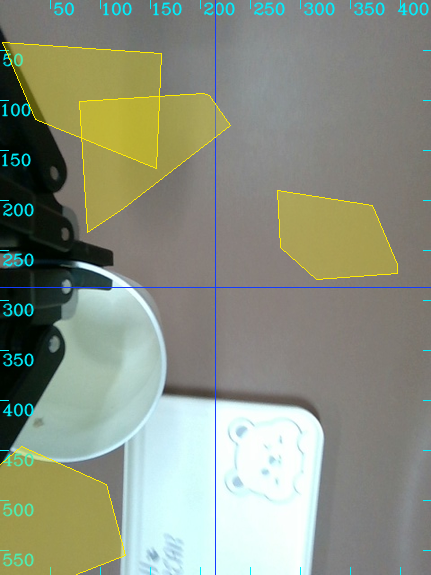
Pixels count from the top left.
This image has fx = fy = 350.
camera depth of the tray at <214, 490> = 40.5cm
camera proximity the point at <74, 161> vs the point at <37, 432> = the point at <37, 432>
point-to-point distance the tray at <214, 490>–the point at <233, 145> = 39.1cm
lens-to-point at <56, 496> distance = 42.5cm
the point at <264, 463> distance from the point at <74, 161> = 40.0cm
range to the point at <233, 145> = 36.7cm
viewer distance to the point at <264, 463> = 39.6cm
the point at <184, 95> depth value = 36.6cm
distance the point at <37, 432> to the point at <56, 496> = 35.5cm
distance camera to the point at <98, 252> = 14.6cm
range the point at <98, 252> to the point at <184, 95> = 29.1cm
